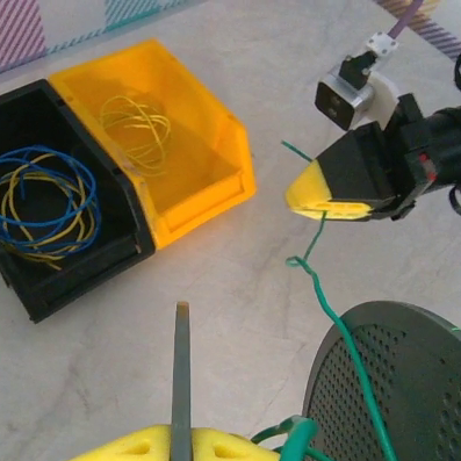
The orange-yellow bin at pixel (201, 197) — real length?
Around 183 millimetres.
Need depth of the orange-yellow bin at pixel (201, 197) from the camera.
Around 414 millimetres.
The black bin at pixel (28, 116) is how far from the orange-yellow bin at pixel (201, 197)?
Around 174 millimetres.
Report the depth value at the black bin at pixel (28, 116).
Around 414 millimetres.
